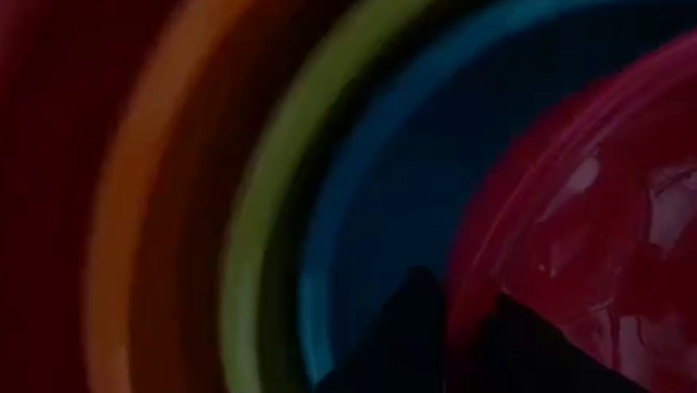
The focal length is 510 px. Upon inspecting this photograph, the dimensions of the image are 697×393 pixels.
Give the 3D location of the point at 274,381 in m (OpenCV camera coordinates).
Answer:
(-0.016, 0.041, 0.116)

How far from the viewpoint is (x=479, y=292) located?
0.281 ft

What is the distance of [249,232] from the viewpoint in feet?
0.352

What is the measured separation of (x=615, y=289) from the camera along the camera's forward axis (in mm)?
124

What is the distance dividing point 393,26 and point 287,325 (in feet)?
0.222

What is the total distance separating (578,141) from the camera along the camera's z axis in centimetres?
8.6

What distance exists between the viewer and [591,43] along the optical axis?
10.4 cm

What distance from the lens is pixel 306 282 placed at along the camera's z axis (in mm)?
114

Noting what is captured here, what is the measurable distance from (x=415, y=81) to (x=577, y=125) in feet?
0.110

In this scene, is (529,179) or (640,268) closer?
(529,179)

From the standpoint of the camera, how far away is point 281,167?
104 millimetres

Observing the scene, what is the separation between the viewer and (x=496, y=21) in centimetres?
10.0

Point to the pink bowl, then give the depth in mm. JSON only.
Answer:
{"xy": [693, 232], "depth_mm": 122}

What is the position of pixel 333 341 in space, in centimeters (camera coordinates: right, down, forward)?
(-0.3, 3.3, 11.6)

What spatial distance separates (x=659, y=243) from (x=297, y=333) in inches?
3.66

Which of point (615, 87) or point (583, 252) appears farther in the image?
point (583, 252)

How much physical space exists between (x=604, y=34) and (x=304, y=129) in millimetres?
66

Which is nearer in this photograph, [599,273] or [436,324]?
[436,324]
